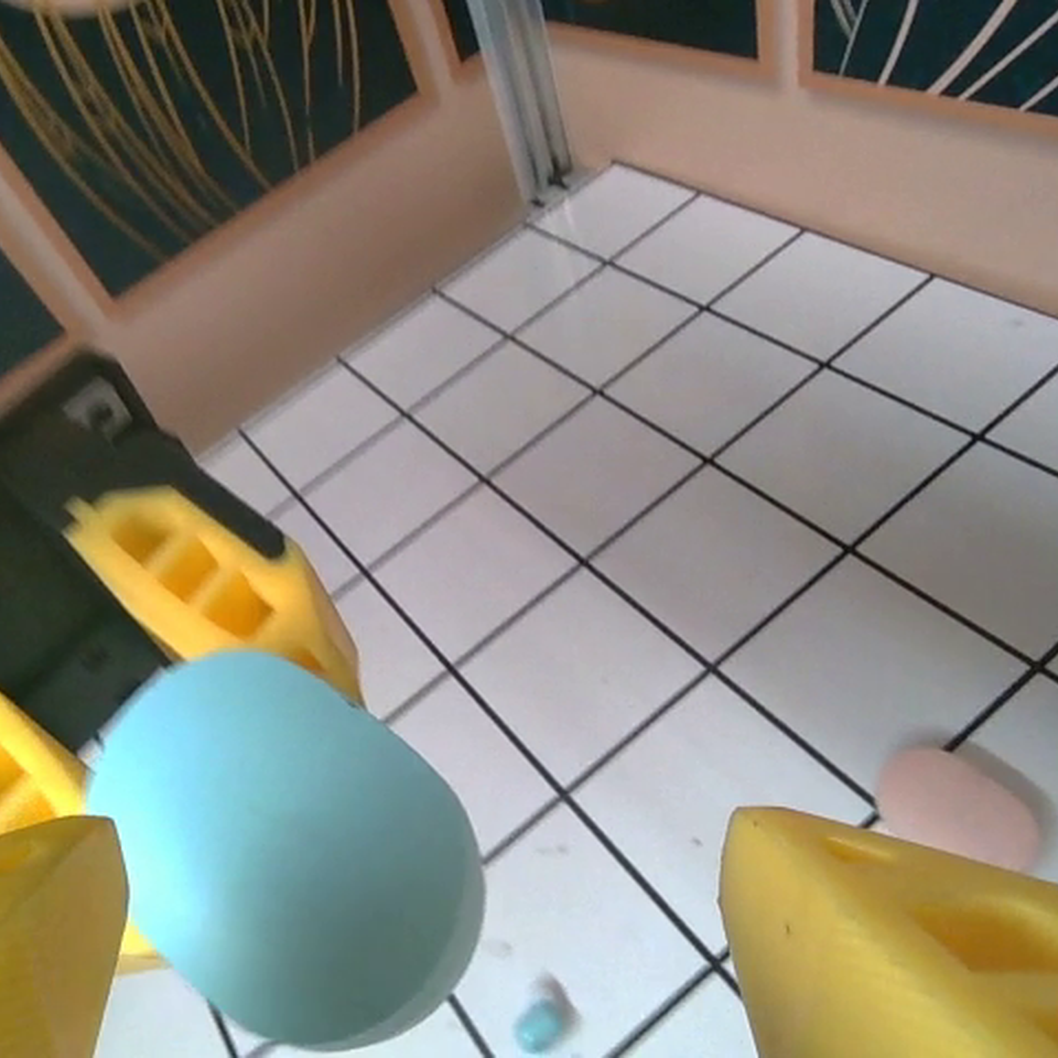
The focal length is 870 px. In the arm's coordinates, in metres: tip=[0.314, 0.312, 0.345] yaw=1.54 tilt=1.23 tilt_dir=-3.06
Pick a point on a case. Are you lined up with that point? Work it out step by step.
Case: at (283, 849)
Where the gripper would land, going straight down: (469, 916)
Error right in the picture ≈ -0.019 m
Error up in the picture ≈ 0.007 m
Picture right, in the arm's axes = (cos(yaw), sin(yaw)) = (cos(1.54), sin(1.54)) = (0.031, 1.000)
Picture up, in the arm's axes = (-sin(yaw), cos(yaw)) = (-1.000, 0.031)
Move = error right × picture right + error up × picture up = -0.019 × (0.031, 1.000) + 0.007 × (-1.000, 0.031) = (-0.008, -0.019) m
New position = tip + move = (0.314, 0.312) + (-0.008, -0.019) = (0.306, 0.293) m
Distance to move = √((-0.008)² + (-0.019)²) = 0.021 m
Lined up (within 0.02 m)? 0.021 ≥ 0.02, so no
